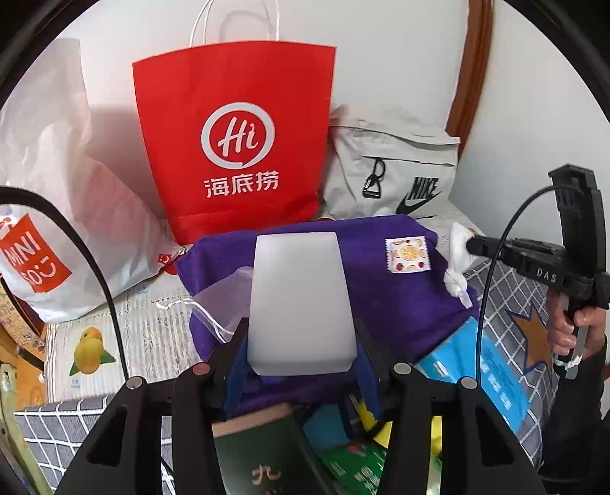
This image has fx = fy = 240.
Find the distance between the spot at (493, 335) and the camera. Round it.
Answer: 26 centimeters
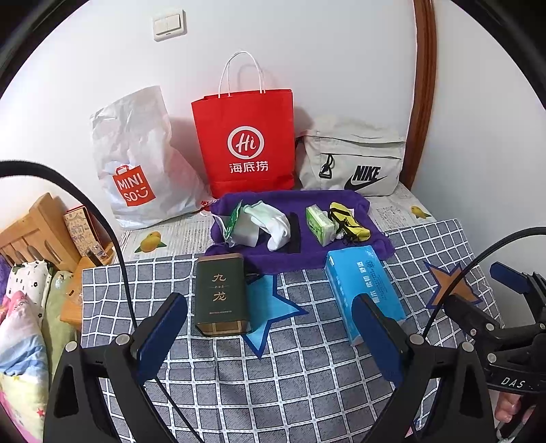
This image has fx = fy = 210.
Find the distance between the spot at (366, 264) and the camera. Round it.
Answer: 32 centimeters
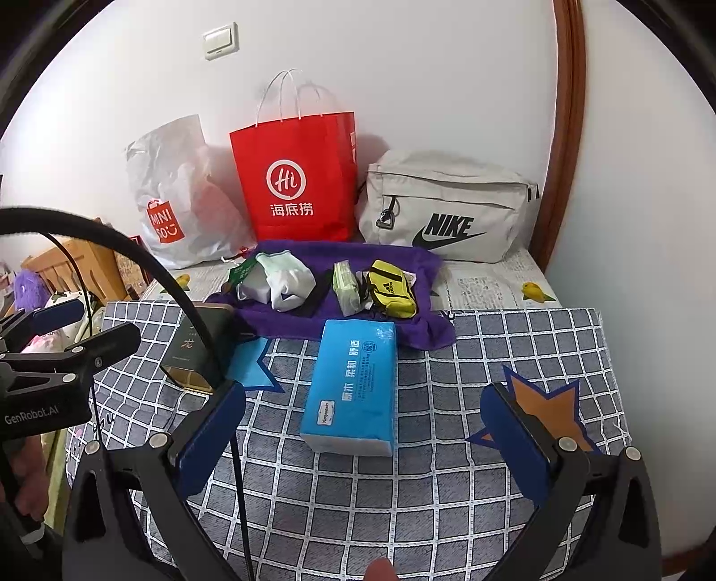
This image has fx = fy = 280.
Find the distance between the spot at (588, 400) and the camera. Round it.
Answer: 28 centimeters
